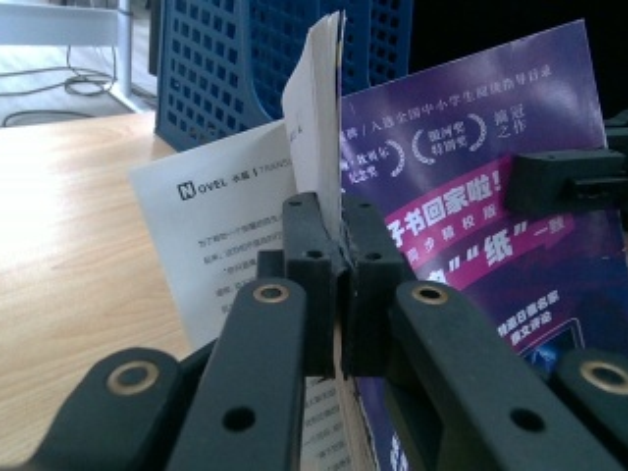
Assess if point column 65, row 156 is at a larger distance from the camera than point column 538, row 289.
yep
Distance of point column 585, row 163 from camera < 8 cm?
nope
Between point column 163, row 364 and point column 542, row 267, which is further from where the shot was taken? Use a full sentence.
From the camera's viewpoint, the farther of point column 542, row 267 and point column 163, row 364 is point column 542, row 267.
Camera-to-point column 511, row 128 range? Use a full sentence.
Measured from the camera, point column 511, row 128 is 17.0 cm away.
